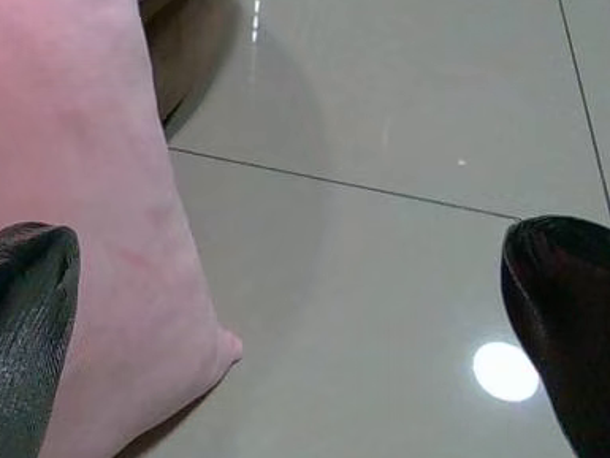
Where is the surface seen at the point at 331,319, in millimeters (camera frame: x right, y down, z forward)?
(22, 82, 606)

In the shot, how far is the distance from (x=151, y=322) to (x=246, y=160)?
345 millimetres

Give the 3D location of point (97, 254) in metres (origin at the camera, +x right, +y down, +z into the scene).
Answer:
(-0.123, 0.015, 0.373)

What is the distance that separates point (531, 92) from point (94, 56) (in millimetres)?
676

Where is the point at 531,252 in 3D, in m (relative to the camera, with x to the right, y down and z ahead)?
(0.033, 0.003, 0.099)

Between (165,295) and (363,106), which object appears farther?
(363,106)

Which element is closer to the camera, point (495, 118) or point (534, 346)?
point (534, 346)

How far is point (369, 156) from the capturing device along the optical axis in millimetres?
768

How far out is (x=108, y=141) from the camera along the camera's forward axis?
0.37 metres

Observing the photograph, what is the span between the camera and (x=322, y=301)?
2.023 feet

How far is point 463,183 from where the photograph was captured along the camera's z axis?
2.477 feet

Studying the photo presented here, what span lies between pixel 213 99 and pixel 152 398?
1.475 ft

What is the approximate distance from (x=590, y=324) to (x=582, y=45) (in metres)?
0.99

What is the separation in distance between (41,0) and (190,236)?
7.70 inches

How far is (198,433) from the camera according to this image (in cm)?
51.7

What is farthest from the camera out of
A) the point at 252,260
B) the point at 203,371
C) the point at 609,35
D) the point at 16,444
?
the point at 609,35

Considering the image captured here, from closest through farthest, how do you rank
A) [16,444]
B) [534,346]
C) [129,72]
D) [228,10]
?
1. [16,444]
2. [534,346]
3. [129,72]
4. [228,10]

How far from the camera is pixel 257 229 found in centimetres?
66.8

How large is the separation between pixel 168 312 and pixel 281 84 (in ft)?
1.54

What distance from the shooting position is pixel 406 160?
769 millimetres

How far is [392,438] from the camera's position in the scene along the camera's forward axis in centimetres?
53.9

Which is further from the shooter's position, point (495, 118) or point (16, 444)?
point (495, 118)

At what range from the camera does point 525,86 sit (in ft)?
2.90
